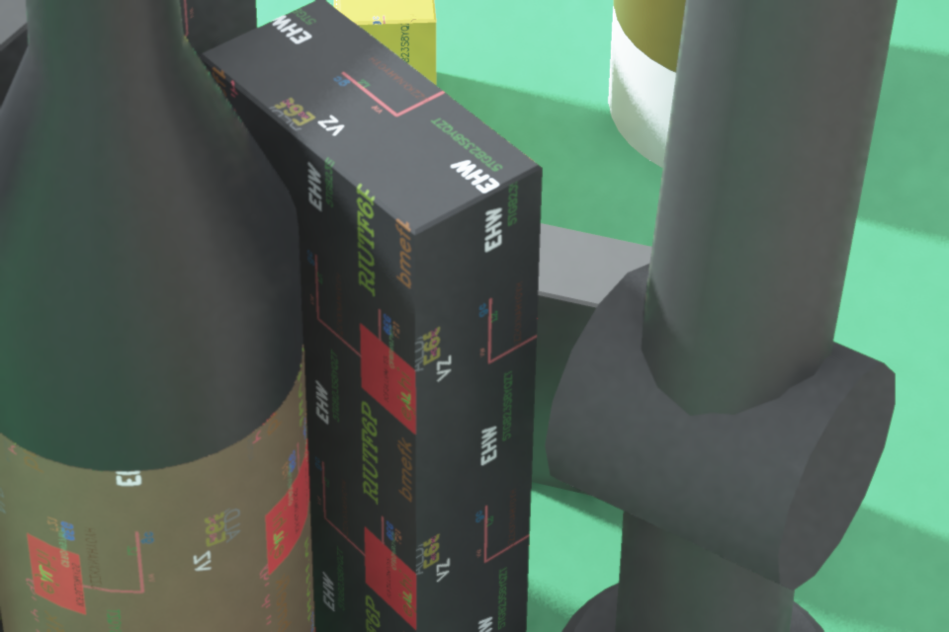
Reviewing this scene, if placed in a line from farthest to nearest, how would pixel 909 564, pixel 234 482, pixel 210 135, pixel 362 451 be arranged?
pixel 909 564 → pixel 362 451 → pixel 234 482 → pixel 210 135

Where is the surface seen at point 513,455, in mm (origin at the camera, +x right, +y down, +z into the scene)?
(10, 34, 721)

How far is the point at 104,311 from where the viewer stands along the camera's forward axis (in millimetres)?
612

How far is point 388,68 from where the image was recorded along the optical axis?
68.8 centimetres

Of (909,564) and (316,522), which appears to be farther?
(909,564)

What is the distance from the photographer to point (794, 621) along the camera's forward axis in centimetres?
76.3

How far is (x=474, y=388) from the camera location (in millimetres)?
694

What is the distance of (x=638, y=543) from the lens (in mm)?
702

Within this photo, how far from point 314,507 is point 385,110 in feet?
0.41

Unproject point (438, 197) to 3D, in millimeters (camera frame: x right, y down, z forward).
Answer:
(-8, -26, 655)

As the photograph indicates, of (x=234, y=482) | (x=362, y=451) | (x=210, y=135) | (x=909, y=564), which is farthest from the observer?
(x=909, y=564)

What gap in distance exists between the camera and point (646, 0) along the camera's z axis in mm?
915

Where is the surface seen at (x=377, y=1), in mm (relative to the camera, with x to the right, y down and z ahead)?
(-29, -95, 885)

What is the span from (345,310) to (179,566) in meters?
0.07

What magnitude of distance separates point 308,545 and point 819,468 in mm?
127

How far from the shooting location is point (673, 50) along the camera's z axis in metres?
0.92

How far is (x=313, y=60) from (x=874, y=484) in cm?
24.5

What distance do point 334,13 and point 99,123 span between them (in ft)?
0.39

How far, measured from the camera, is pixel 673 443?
0.67 metres

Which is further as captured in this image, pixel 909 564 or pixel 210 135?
pixel 909 564

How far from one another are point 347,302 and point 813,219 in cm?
11.7

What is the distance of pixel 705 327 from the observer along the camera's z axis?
2.132 ft
